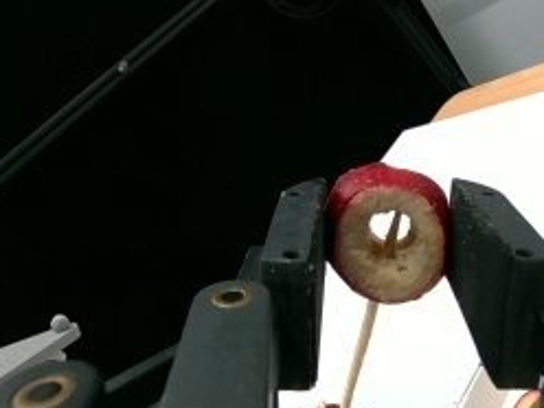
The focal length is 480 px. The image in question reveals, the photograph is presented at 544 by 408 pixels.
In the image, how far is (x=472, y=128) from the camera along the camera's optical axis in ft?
1.54

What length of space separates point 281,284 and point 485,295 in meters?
0.04

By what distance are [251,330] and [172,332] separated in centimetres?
133.6

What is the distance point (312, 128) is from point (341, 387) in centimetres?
121.5

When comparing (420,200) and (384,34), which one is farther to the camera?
(384,34)

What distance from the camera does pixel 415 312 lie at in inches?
12.88

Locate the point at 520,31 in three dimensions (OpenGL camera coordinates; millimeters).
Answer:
(854, 593, -1507)

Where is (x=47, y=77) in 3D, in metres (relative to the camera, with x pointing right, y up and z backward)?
(-0.519, 0.298, -1.203)

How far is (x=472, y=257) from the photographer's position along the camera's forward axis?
3.26 inches

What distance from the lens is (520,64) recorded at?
158.6cm

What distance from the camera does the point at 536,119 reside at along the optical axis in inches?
15.10

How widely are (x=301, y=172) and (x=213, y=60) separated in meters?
0.41

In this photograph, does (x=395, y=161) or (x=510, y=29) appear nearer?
(x=395, y=161)

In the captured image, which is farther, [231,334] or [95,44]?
[95,44]

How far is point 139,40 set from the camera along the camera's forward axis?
1279mm

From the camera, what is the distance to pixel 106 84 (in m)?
1.24

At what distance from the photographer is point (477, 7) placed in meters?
1.57
